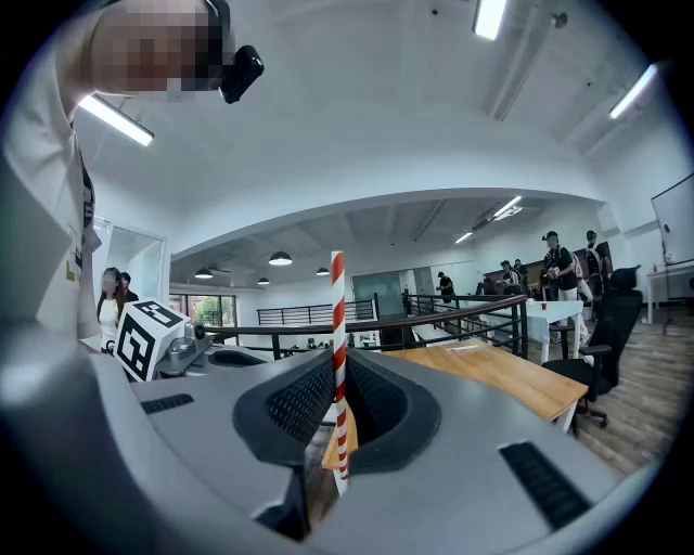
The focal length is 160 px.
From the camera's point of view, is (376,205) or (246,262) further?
(246,262)

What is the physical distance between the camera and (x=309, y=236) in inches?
233.21

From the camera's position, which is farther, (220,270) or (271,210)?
(220,270)

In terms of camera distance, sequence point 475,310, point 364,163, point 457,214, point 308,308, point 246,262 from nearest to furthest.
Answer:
1. point 475,310
2. point 364,163
3. point 457,214
4. point 246,262
5. point 308,308

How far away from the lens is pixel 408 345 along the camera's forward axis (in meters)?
1.342

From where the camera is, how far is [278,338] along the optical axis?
1.598m

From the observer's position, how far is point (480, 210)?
4.347 meters

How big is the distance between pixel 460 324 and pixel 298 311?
708.9 centimetres

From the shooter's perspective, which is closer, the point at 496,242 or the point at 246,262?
the point at 496,242

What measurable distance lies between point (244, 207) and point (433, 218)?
530.6cm

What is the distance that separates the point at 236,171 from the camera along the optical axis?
1921 mm

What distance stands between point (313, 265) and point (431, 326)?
5.653m

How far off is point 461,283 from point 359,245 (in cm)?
493.2

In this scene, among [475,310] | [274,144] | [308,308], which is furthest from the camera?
[308,308]

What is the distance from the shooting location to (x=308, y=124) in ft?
5.810

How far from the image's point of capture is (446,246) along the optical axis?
6.683m

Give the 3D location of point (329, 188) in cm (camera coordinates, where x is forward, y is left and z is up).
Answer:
(162.0, 17.1, 90.2)

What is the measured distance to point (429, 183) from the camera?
144.1cm

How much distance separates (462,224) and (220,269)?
31.429ft

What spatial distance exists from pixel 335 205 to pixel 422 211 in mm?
4168

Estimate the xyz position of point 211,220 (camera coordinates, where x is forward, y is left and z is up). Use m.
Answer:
(1.916, 1.911, 0.755)

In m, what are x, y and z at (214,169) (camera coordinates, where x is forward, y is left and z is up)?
(2.051, 2.211, 1.750)

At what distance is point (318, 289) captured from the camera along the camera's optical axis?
25.486 feet
